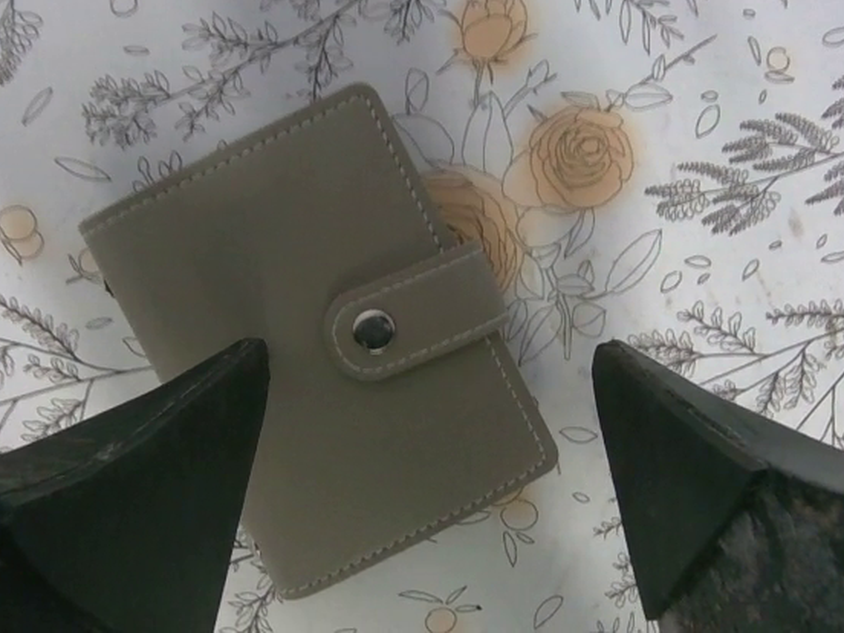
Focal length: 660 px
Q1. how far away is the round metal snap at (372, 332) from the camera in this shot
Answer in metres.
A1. 0.150 metres.

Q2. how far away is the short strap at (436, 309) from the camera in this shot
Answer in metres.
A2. 0.150 metres.

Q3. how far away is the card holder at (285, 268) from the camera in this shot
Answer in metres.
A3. 0.149 metres.

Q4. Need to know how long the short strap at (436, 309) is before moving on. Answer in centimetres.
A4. 4.1 centimetres.

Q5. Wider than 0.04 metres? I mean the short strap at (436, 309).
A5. No.

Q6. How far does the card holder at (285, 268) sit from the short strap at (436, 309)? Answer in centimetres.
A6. 3.5 centimetres.

